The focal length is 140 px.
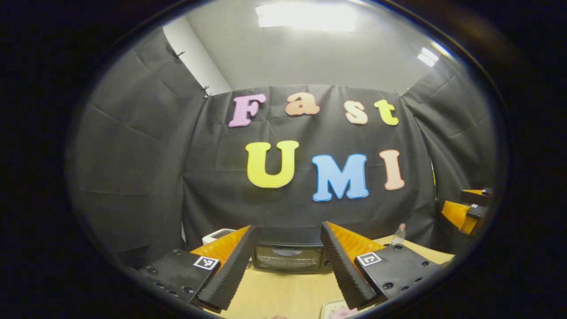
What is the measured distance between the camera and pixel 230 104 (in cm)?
112.5

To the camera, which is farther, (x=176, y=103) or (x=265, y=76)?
(x=265, y=76)

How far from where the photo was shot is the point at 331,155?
869mm

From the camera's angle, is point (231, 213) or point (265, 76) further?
point (265, 76)

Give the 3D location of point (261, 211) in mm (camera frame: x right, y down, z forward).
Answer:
(-139, 344, 811)

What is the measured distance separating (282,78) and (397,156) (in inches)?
81.20

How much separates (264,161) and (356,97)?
100.9 centimetres

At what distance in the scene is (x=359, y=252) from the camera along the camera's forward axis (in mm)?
72

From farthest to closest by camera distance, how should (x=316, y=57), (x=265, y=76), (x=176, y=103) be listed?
(x=265, y=76)
(x=316, y=57)
(x=176, y=103)

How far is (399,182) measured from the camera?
72.8cm

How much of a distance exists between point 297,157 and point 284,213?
40.5 cm

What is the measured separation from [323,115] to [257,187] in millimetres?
743

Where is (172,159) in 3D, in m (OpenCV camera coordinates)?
(-0.779, -0.018, 0.757)

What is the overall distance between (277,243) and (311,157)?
60.4 cm

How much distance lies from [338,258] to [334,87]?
4.617 ft

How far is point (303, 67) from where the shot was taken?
1659 millimetres

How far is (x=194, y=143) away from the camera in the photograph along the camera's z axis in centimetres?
96.7

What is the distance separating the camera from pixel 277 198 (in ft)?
2.71

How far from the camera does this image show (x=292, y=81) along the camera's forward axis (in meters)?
1.97

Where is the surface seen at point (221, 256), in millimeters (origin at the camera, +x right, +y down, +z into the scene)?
(-48, 81, 76)

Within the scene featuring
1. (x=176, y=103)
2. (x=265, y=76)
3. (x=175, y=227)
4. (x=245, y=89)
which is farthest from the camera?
(x=265, y=76)

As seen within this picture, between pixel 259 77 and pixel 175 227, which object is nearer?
pixel 175 227

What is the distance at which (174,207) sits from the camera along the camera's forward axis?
0.68 m
